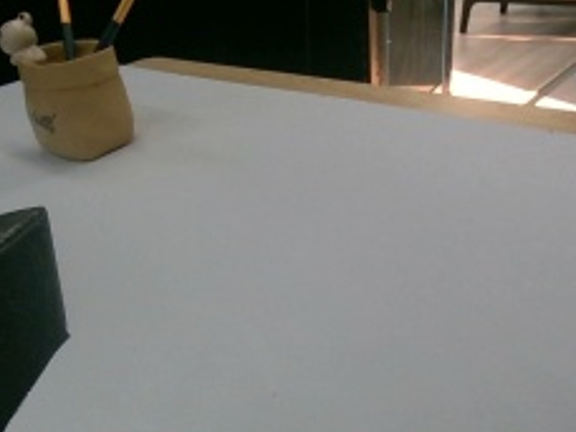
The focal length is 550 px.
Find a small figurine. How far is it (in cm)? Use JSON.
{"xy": [18, 36], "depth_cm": 40.2}
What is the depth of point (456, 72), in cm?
271.9
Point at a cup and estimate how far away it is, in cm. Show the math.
Pixel: (77, 104)
Edges: (29, 111), (122, 88)
Size in the image = √((122 − 29)² + (111 − 88)²) = 96 px
Physical size ≈ 7.2 cm
Distance = focal length × physical size ÷ size in the image = 550 × 7.2 ÷ 96 = 41.2 cm
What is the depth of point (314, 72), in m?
1.588
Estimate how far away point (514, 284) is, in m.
0.245
